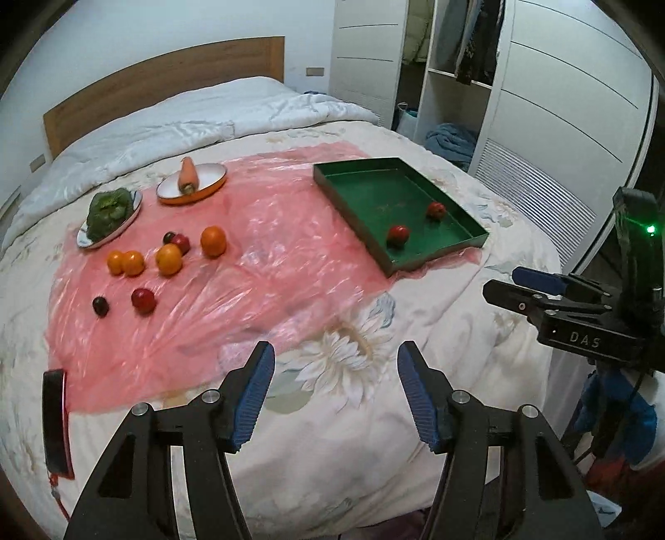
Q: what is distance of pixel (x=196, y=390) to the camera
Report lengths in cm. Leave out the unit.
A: 22
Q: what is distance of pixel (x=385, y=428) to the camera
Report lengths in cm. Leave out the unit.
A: 21
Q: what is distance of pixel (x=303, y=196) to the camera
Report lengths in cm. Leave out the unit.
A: 45
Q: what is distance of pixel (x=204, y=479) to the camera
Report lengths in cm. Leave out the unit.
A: 4
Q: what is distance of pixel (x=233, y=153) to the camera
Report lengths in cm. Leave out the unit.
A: 62
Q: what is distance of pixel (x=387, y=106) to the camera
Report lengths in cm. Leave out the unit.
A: 144
